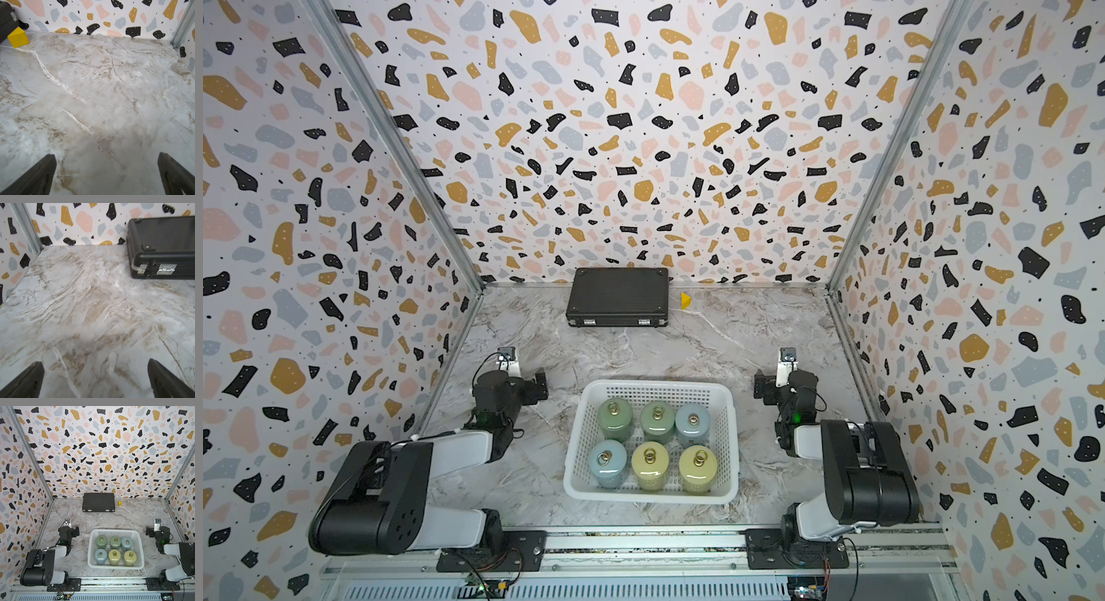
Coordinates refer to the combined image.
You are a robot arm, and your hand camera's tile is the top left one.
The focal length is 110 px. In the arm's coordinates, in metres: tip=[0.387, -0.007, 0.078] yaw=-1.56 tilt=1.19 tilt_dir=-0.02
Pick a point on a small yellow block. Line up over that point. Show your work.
Small yellow block: pixel (19, 39)
Going straight down, the gripper lands at: (104, 173)
Gap right in the image ≈ -0.236 m
Gap up in the image ≈ 0.271 m
Image right, in the arm's axes = (cos(yaw), sin(yaw)) = (cos(-1.56), sin(-1.56)) = (0.011, -1.000)
Image up, in the arm's axes = (-sin(yaw), cos(yaw)) = (1.000, 0.011)
Move = gap right * image right + gap up * image up = -0.236 * (0.011, -1.000) + 0.271 * (1.000, 0.011) = (0.268, 0.239) m
New position = tip + move = (0.387, -0.007) + (0.268, 0.239) = (0.655, 0.232) m
Distance to move = sqrt(0.268^2 + 0.239^2) = 0.359 m
Lined up before the move (within 0.02 m)? 0.359 >= 0.02, so no
